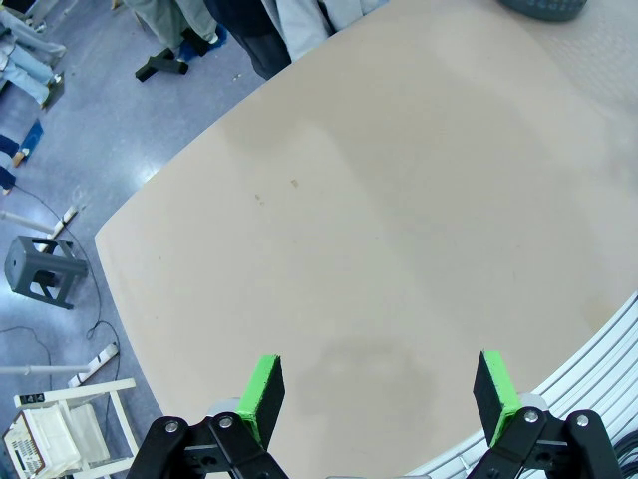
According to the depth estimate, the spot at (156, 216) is 21.9 in from the camera.
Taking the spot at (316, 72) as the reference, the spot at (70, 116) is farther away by 60.9 in.
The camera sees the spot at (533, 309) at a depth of 14.7 in.
